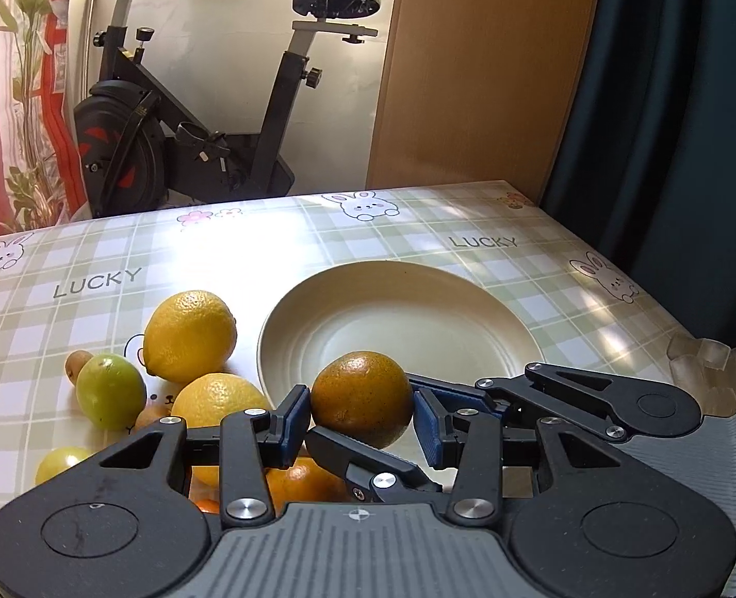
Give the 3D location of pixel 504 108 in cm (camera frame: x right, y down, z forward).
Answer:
(21.1, -29.5, 52.0)

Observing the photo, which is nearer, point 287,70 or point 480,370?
point 480,370

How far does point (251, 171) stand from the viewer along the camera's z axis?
93.8 centimetres

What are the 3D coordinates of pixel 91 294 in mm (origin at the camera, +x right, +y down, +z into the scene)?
(-231, -5, 264)

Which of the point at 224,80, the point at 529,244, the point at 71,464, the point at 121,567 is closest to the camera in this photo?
the point at 121,567

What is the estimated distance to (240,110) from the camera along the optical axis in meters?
1.137

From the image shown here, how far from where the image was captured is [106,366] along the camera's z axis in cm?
17.1

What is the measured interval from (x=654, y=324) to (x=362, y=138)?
1087 mm

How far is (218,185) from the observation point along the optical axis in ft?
3.238

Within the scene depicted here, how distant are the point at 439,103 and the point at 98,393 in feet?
1.848

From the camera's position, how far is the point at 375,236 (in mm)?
382

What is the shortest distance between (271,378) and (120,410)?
0.090 metres

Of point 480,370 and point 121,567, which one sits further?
point 480,370

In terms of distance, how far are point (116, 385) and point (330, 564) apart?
178 millimetres

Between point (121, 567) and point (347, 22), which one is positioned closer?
point (121, 567)

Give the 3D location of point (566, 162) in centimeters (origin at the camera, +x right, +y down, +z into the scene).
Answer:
(32.2, -22.3, 54.0)

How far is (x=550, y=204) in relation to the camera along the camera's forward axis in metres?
0.588

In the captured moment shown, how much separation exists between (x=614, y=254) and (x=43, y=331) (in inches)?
26.90

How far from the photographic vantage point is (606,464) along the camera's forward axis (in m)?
0.070

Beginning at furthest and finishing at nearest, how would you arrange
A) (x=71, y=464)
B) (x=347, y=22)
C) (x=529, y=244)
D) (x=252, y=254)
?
(x=347, y=22) → (x=529, y=244) → (x=252, y=254) → (x=71, y=464)

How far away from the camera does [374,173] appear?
616 millimetres

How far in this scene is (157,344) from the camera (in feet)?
0.626

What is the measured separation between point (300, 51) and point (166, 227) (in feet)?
2.054
